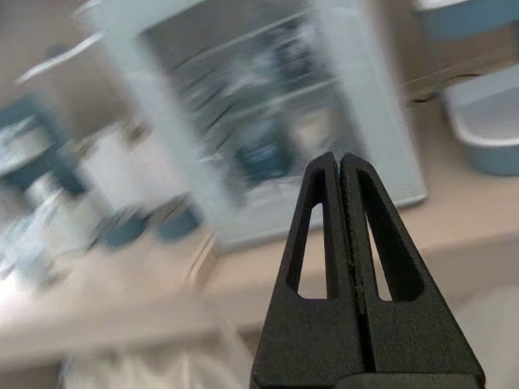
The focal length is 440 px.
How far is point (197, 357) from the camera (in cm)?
105.1
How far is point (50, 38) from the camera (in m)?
1.353
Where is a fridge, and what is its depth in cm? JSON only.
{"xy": [249, 54], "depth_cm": 67.0}
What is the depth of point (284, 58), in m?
0.664
